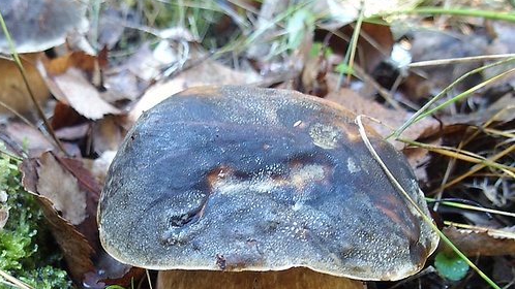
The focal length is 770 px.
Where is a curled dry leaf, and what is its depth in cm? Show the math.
Location: (73, 216)
Endpoints: (44, 153), (105, 283)
Size in the image = √((105 - 44)² + (283 - 153)²) = 144 px
Real size ≈ 4.9 cm
Depth = focal length × real size / size in the image = 770 × 4.9 / 144 = 26.2 cm
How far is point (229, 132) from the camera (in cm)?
21.1
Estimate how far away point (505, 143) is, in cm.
28.9
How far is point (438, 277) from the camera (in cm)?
26.2
